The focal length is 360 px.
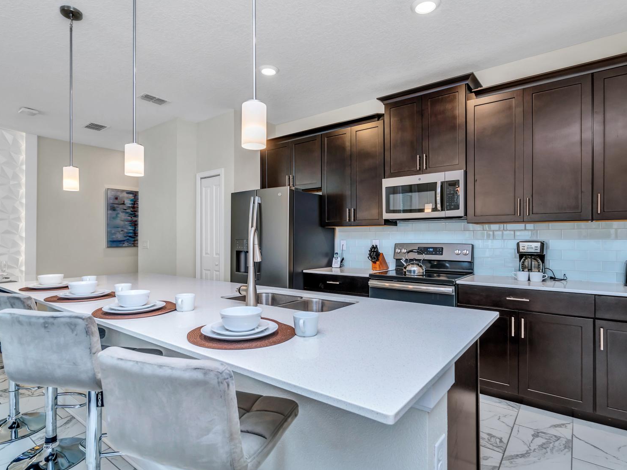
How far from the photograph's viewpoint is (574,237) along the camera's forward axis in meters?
2.81

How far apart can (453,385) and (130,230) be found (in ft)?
19.2

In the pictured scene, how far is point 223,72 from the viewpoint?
3.14 metres

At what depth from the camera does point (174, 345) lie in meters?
1.15

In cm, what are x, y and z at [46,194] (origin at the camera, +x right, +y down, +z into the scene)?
(-371, -56, 496)

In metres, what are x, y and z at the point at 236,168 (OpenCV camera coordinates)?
(-0.88, -0.76, 4.07)

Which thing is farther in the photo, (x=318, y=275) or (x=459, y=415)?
(x=318, y=275)

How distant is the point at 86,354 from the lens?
51.0 inches

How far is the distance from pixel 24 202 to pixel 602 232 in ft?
20.7

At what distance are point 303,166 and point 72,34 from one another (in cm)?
232

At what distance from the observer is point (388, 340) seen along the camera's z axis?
3.85 ft

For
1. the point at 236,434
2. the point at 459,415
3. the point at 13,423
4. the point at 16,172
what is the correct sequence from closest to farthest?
the point at 236,434 → the point at 459,415 → the point at 13,423 → the point at 16,172

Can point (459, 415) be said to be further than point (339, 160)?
No

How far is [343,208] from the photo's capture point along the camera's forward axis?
12.5 ft

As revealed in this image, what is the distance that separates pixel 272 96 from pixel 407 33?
1572mm

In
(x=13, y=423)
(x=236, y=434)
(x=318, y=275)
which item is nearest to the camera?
(x=236, y=434)

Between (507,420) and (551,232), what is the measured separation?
1.46 m

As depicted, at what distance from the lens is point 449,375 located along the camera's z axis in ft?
3.72

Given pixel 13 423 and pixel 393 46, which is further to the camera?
pixel 393 46

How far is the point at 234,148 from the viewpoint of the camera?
4059 millimetres

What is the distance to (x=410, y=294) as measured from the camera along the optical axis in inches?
118

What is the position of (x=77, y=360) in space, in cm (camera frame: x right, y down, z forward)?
(-86, 46, 130)

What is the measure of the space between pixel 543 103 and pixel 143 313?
297 cm
